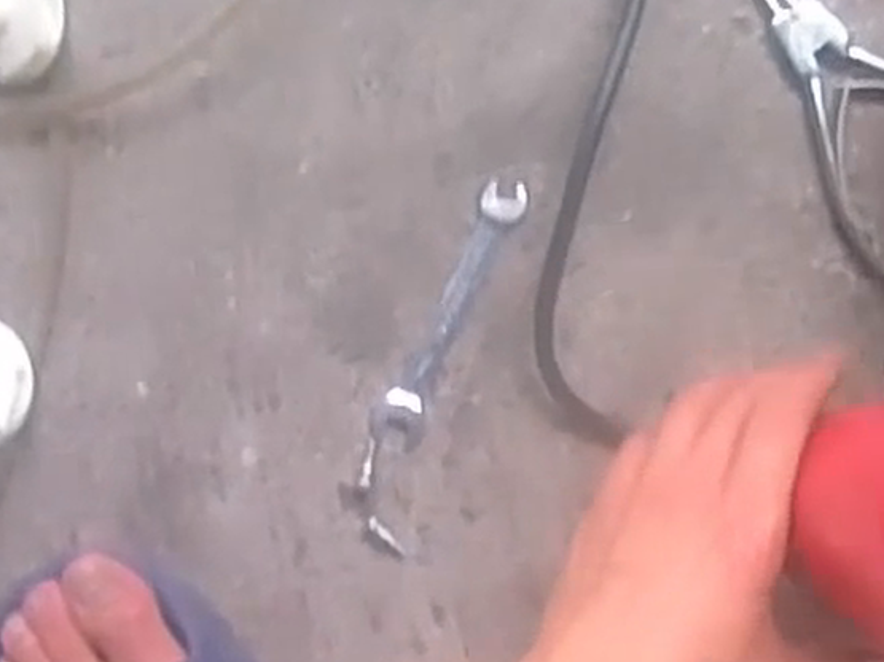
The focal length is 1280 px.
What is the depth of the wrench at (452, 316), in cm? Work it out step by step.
Edges: (516, 179), (389, 437)
True size across the line of sight ≈ 11.8 cm
Size in the image = √((516 - 389)² + (437 - 179)²) = 288 px
Depth = focal length · true size / size in the image = 1280 · 11.8 / 288 = 52.4 cm
